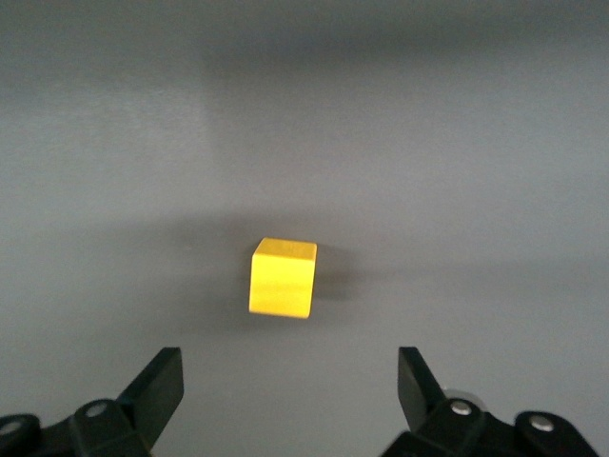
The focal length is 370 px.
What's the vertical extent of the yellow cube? 5.5 centimetres
